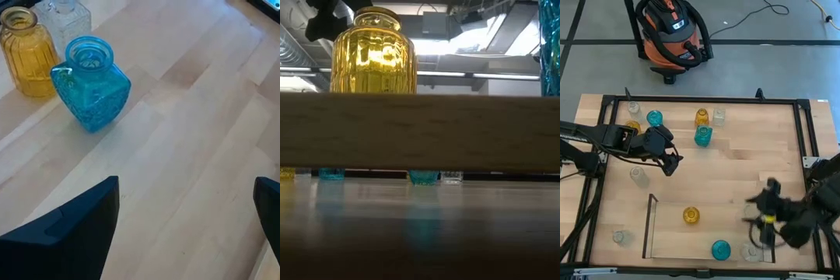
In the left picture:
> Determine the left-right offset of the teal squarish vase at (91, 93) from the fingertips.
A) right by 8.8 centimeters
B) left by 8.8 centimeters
B) left by 8.8 centimeters
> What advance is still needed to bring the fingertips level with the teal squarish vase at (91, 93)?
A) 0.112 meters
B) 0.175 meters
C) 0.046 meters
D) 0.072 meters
B) 0.175 meters
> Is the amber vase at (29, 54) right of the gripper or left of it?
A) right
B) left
B) left
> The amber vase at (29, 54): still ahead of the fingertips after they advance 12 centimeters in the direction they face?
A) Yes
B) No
A) Yes
